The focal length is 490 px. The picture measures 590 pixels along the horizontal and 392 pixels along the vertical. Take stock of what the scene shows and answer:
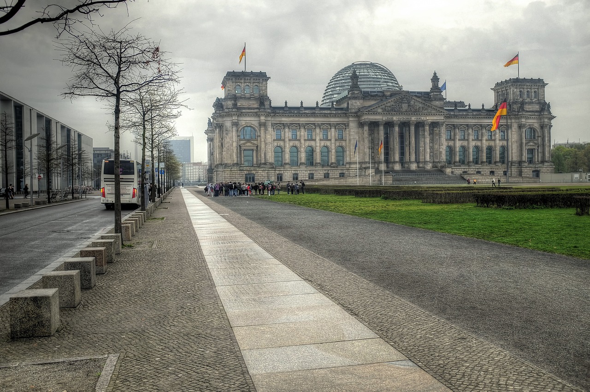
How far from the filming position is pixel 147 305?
898cm

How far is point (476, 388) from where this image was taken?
5285mm

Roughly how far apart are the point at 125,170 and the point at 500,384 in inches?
1418

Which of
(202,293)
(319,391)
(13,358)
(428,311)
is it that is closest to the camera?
(319,391)

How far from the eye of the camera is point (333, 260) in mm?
13570

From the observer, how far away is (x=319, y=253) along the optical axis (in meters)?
14.9

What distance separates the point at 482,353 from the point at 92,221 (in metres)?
25.7

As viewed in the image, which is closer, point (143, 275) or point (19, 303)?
point (19, 303)

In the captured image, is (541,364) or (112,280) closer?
(541,364)

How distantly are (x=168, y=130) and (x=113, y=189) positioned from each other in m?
10.7

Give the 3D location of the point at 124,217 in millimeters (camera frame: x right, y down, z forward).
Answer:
(-10483, 1319, 30234)

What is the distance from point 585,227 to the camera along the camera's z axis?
20.0 meters

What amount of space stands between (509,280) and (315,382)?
678cm

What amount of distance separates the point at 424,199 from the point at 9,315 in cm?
3555

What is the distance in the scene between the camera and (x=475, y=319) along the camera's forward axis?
7.84 meters

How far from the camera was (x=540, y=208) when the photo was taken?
31078 millimetres

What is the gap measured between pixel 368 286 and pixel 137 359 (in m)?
5.25

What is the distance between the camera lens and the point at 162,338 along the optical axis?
7.09m

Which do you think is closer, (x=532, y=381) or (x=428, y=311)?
(x=532, y=381)

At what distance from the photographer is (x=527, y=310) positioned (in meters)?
8.27

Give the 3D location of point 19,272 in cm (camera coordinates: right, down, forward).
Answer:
(-705, 195, 1255)

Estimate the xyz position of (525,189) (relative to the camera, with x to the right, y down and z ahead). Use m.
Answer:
(21.47, -0.62, 45.72)

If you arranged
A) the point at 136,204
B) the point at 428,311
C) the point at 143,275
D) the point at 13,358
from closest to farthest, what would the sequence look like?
1. the point at 13,358
2. the point at 428,311
3. the point at 143,275
4. the point at 136,204
